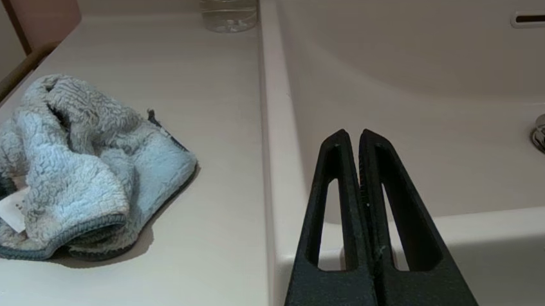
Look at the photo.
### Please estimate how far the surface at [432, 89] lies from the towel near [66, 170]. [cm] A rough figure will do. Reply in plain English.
Somewhere around 37 centimetres.

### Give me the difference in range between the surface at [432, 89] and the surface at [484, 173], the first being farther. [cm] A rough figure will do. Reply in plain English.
The surface at [432, 89] is 10 centimetres farther back.

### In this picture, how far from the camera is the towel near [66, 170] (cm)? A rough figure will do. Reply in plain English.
Estimated at 22 centimetres.

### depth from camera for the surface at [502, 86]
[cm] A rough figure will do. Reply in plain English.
I'd say 45 centimetres.

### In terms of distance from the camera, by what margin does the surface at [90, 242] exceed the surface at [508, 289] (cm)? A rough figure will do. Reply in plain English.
Depth difference is 6 centimetres.

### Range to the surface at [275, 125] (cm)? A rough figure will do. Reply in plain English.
The camera is 22 centimetres from the surface at [275, 125].

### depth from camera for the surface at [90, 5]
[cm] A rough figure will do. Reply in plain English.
Roughly 53 centimetres from the viewpoint.

